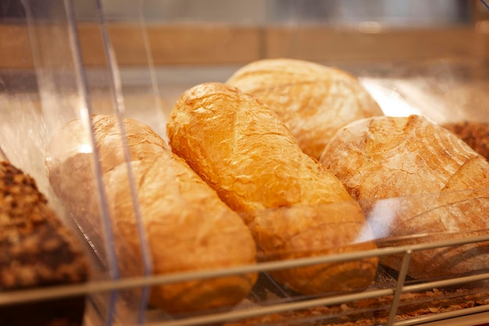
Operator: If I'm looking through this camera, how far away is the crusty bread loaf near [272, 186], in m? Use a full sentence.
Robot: The distance from the camera to the crusty bread loaf near [272, 186] is 0.713 m.
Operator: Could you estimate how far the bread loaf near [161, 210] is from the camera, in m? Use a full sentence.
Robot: The range from the camera to the bread loaf near [161, 210] is 0.636 m.
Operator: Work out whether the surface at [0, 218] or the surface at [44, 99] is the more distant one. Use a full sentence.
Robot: Looking at the surface at [0, 218] and the surface at [44, 99], the one further back is the surface at [44, 99].
